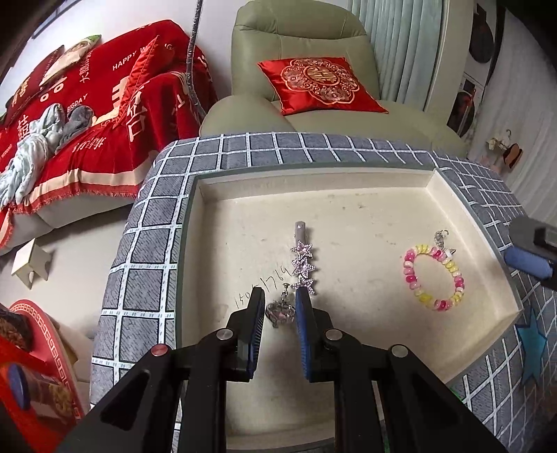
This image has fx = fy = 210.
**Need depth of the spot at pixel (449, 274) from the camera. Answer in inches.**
Depth: 6.2 inches.

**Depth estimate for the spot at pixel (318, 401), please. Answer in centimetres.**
10.5 centimetres from the camera.

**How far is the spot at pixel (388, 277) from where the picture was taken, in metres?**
Its depth is about 0.159 metres.

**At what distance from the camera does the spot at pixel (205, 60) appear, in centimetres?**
I'd estimate 88.0 centimetres.

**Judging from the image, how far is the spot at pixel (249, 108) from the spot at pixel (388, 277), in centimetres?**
Around 59.3 centimetres, point to point.

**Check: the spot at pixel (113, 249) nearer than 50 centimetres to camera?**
no

